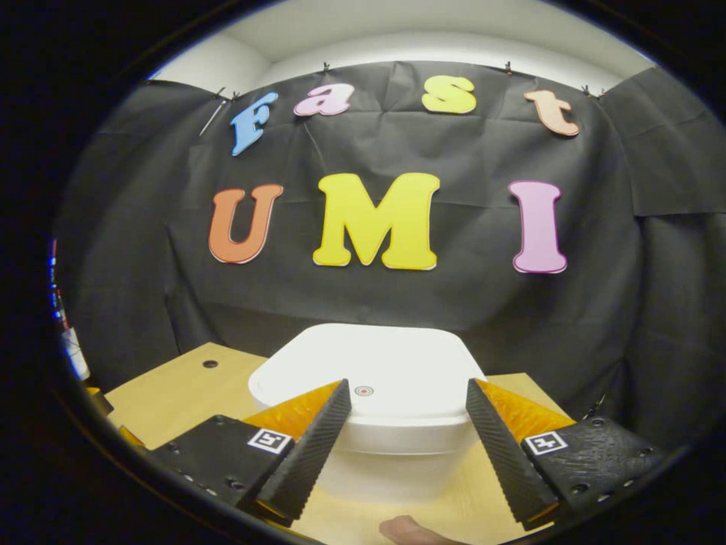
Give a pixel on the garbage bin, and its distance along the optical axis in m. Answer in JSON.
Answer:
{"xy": [379, 462], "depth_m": 0.144}

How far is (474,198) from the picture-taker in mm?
580

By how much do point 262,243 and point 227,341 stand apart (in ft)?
1.444

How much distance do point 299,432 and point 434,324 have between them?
57.6 centimetres

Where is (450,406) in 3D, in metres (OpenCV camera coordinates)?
(0.055, 0.104, 0.135)

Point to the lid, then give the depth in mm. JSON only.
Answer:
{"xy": [371, 363], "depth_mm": 211}

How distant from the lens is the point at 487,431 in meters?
0.084

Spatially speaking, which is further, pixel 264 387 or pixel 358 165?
pixel 358 165

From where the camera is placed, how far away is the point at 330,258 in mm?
675

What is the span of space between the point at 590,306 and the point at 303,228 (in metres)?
0.904

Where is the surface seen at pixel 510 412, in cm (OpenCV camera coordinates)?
(6.9, 7.9, 8.4)

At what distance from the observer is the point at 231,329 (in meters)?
0.763

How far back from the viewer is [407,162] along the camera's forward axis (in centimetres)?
62.4

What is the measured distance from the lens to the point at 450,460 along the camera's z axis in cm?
13.5

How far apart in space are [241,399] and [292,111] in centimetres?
106.5

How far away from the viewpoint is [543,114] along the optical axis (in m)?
0.474

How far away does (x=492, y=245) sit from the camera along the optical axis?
560 millimetres

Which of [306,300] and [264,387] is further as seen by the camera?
[306,300]

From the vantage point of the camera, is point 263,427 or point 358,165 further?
point 358,165
